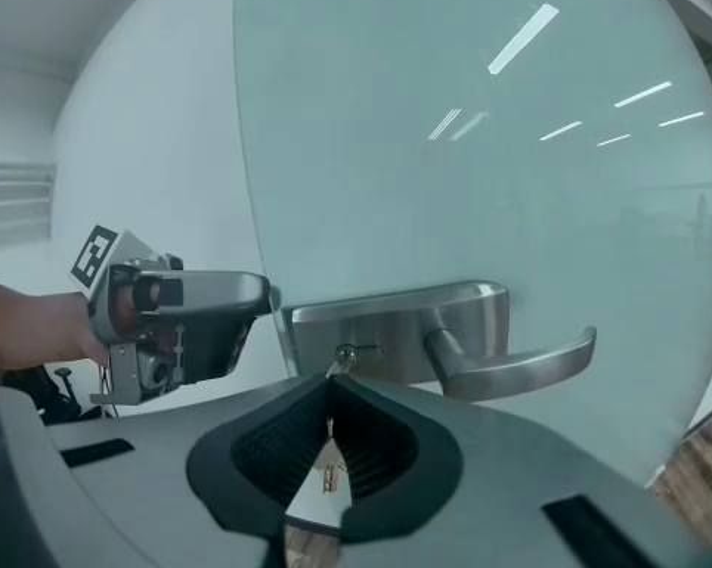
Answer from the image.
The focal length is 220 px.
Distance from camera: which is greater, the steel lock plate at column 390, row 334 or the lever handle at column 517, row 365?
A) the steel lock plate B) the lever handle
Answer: A
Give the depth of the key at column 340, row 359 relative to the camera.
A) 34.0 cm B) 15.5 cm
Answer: B
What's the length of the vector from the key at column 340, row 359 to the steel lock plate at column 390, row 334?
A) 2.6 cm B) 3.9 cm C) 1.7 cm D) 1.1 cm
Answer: B
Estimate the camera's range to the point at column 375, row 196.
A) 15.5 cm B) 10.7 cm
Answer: A
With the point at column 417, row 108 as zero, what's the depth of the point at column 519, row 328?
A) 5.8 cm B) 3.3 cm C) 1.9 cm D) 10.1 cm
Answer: B
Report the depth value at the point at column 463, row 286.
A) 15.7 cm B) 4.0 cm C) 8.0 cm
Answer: A
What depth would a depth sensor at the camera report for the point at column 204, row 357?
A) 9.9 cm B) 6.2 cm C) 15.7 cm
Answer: C
